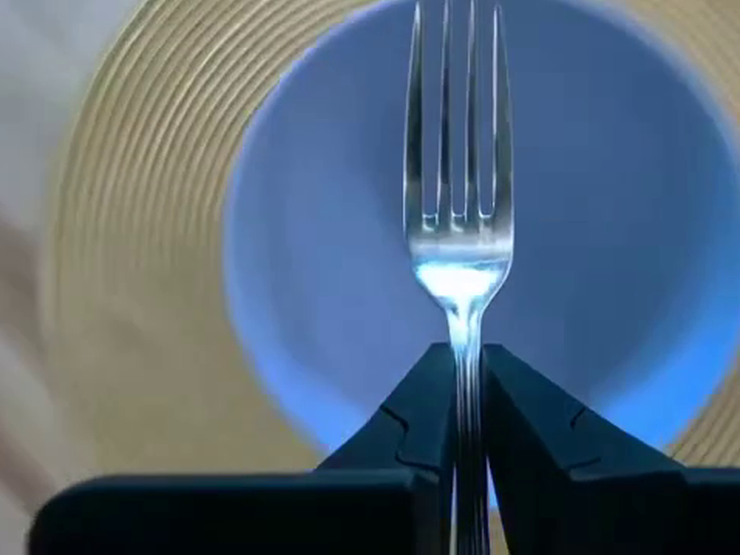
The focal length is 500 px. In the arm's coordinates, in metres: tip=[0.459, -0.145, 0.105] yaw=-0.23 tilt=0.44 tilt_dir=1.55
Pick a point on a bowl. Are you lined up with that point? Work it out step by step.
Bowl: at (618, 308)
Spot straight below the gripper: (471, 339)
Gap right in the picture ≈ 0.050 m
Gap up in the picture ≈ 0.013 m
Picture right, in the arm's axes = (cos(yaw), sin(yaw)) = (cos(-0.23), sin(-0.23)) = (0.974, -0.228)
Picture up, in the arm's axes = (-sin(yaw), cos(yaw)) = (0.228, 0.974)
Move = gap right × picture right + gap up × picture up = 0.050 × (0.974, -0.228) + 0.013 × (0.228, 0.974) = (0.052, 0.001) m
New position = tip + move = (0.459, -0.145) + (0.052, 0.001) = (0.511, -0.144) m
Distance to move = √(0.052² + 0.001²) = 0.052 m
Lined up (within 0.02 m)? 0.052 ≥ 0.02, so no
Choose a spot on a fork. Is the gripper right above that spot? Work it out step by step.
Fork: at (459, 246)
Spot straight below the gripper: (471, 339)
Gap right in the picture ≈ -0.003 m
Gap up in the picture ≈ 0.025 m
Picture right, in the arm's axes = (cos(yaw), sin(yaw)) = (cos(-0.23), sin(-0.23)) = (0.974, -0.228)
Picture up, in the arm's axes = (-sin(yaw), cos(yaw)) = (0.228, 0.974)
Move = gap right × picture right + gap up × picture up = -0.003 × (0.974, -0.228) + 0.025 × (0.228, 0.974) = (0.003, 0.025) m
New position = tip + move = (0.459, -0.145) + (0.003, 0.025) = (0.462, -0.120) m
Distance to move = √(0.003² + 0.025²) = 0.025 m
Lined up (within 0.02 m)? 0.025 ≥ 0.02, so no
